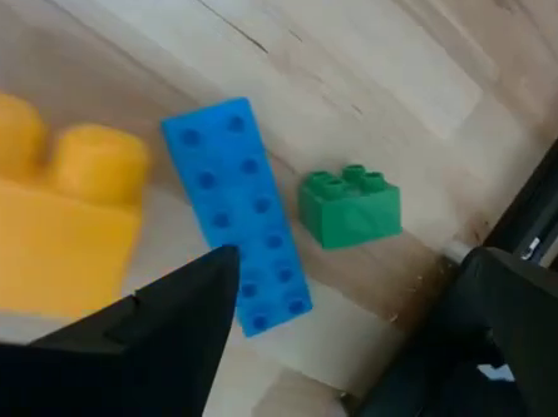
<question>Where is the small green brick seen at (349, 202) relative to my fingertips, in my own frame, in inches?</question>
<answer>0.0 inches left, 0.0 inches up, 1.8 inches forward</answer>
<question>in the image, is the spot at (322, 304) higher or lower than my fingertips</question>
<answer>Lower</answer>
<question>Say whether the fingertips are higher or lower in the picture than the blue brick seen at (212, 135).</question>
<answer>Lower</answer>
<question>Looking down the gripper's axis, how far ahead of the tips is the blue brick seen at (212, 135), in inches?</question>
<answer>1.8 inches</answer>
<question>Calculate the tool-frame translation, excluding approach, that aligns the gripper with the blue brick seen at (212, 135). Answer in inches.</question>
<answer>1.9 inches left, 1.0 inches up</answer>
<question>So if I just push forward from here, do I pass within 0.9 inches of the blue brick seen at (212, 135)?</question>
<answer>No</answer>
